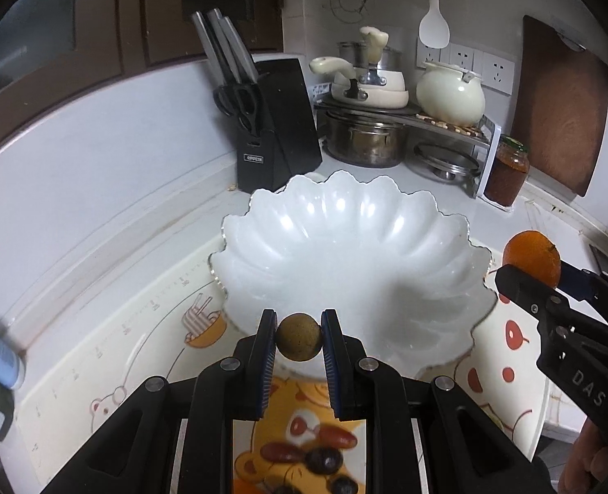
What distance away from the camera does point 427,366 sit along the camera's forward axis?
0.150 m

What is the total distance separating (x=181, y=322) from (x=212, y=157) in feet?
0.989

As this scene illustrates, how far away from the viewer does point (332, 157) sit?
1.850 ft

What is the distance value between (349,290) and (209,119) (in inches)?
14.00

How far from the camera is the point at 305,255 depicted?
12.14 inches

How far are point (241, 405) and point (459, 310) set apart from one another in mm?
224

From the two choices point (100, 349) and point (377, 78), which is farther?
point (377, 78)

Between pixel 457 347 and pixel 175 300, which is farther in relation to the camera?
pixel 175 300

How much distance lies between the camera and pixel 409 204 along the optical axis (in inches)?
12.44

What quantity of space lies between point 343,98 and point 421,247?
1.177ft

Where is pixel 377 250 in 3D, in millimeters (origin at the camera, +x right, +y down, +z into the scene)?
(95, 4, 316)

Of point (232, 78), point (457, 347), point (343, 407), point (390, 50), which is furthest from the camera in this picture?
point (390, 50)

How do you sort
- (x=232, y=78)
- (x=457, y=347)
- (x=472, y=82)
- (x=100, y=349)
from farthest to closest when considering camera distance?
1. (x=472, y=82)
2. (x=232, y=78)
3. (x=100, y=349)
4. (x=457, y=347)

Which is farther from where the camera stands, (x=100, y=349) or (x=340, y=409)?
(x=100, y=349)

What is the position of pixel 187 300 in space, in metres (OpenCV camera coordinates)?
(-0.135, 0.062, 0.266)

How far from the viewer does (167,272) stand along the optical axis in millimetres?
300

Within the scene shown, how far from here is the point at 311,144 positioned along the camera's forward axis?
451 mm

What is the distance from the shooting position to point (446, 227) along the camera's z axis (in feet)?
0.912

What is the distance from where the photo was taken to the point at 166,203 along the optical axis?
0.358m

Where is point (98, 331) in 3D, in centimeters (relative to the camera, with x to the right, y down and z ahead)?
(-25.4, 10.4, 22.2)

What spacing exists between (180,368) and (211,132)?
1.223ft

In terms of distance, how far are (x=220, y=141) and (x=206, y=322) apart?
32.5cm

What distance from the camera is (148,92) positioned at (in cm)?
26.0
